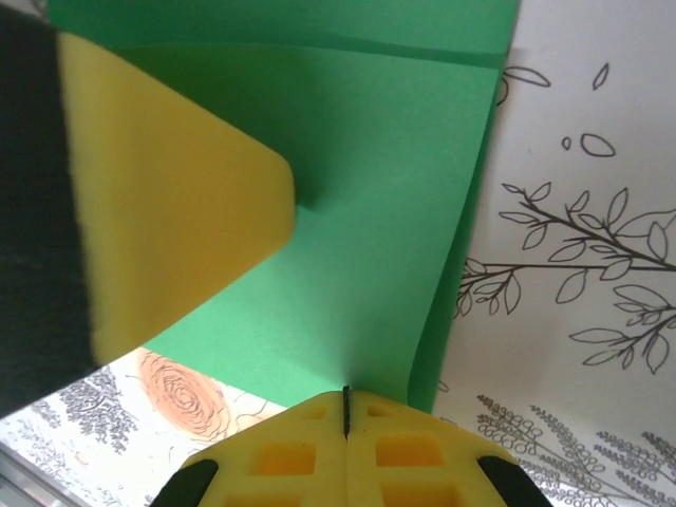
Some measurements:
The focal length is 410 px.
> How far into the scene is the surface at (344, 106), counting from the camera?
7.4 cm.
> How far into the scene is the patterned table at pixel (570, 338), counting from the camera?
7.4 cm.
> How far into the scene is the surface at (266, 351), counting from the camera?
10.5 cm.
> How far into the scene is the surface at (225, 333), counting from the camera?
10.9 cm.
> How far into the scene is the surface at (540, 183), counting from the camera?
6.7 cm.
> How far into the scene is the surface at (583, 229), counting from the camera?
6.7 cm.
